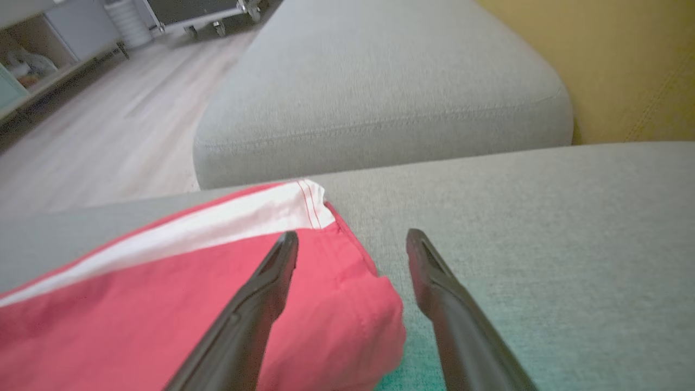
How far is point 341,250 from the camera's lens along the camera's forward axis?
151 mm

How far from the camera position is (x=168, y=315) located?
0.133m

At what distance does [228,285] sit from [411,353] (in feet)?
0.323

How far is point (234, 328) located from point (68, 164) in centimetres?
162.0

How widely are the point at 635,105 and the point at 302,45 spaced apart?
480mm

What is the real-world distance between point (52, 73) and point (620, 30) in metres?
2.830

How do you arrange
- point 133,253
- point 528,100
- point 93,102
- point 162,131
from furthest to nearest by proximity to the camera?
point 93,102 > point 162,131 > point 528,100 > point 133,253

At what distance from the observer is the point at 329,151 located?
1.162 feet

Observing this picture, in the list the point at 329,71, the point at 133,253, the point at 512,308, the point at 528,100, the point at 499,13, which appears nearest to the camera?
the point at 512,308

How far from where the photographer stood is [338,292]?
0.128 metres

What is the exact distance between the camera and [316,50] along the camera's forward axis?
0.437 m

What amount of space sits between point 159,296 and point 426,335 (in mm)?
138

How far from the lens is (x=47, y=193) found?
100.3 centimetres

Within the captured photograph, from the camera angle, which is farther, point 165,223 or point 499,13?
point 499,13

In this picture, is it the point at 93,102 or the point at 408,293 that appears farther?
the point at 93,102

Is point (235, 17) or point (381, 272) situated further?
point (235, 17)

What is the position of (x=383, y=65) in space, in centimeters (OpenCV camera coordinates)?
(5.0, -21.4, 37.6)

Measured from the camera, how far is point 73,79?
82.12 inches

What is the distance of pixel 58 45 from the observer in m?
1.653

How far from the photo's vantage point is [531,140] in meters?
0.338

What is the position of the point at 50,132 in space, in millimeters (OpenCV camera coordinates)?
(-1682, -481, 1427)

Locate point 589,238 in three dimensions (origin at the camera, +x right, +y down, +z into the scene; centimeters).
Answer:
(14.1, 1.2, 15.2)
